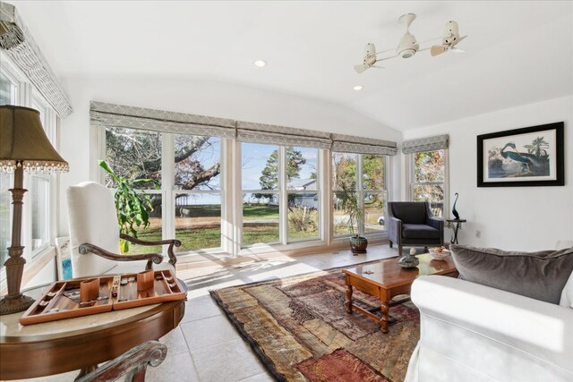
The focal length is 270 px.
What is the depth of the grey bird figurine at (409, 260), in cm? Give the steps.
Opposite edges: (397, 261), (419, 261)
Physical span ~ 19.8 cm
Apparent span = 419 - 397 = 22 px
Distance from the camera = focal length * physical span / apparent span = 270 * 19.8 / 22 = 243.0 cm
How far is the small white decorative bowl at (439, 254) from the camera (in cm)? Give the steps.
Opposite edges: (429, 254), (449, 252)
Physical span ~ 21.5 cm
Apparent span = sqrt((449 - 429)**2 + (254 - 252)**2) = 20 px
Distance from the camera = focal length * physical span / apparent span = 270 * 21.5 / 20 = 290.2 cm
